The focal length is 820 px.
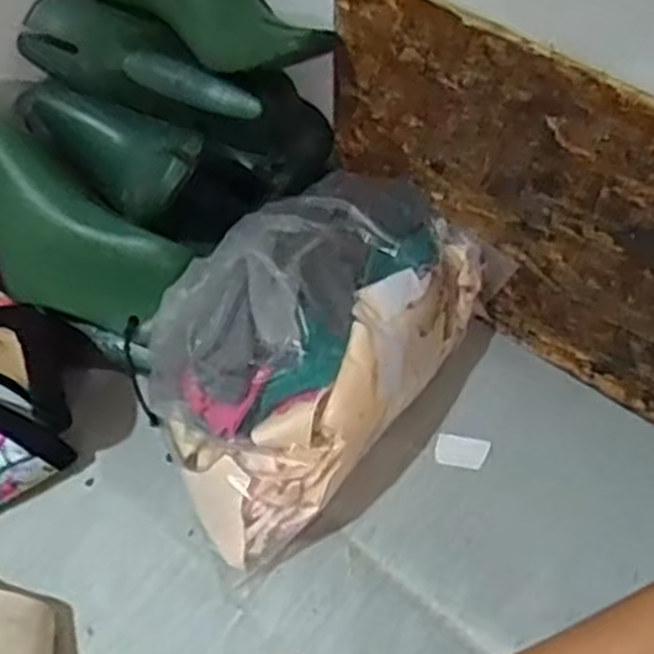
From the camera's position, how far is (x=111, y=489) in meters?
0.581

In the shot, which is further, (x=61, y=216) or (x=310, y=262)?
(x=61, y=216)

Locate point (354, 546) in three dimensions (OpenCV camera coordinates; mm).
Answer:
(19, 146, 562)

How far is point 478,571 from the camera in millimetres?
550

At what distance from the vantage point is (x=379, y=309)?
522 millimetres

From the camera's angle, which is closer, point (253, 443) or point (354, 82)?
point (253, 443)

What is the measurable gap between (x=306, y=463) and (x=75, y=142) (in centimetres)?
29.8

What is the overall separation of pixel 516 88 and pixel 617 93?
6.4cm

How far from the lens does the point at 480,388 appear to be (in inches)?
24.31

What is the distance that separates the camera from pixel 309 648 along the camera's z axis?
52.1 cm

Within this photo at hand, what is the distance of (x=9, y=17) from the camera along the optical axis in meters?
0.628

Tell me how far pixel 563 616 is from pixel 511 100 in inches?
12.88

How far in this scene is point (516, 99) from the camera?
480mm

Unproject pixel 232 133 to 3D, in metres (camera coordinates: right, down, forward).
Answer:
(-0.070, -0.143, 0.602)

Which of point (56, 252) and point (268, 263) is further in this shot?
point (56, 252)

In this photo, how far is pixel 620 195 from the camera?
1.562ft

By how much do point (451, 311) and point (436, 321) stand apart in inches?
1.15

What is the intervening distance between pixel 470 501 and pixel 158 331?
243 mm

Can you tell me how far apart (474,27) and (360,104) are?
5.26 inches

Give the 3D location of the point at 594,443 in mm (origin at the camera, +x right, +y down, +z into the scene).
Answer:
(196, 85, 598)

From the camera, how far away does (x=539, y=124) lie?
1.567 feet
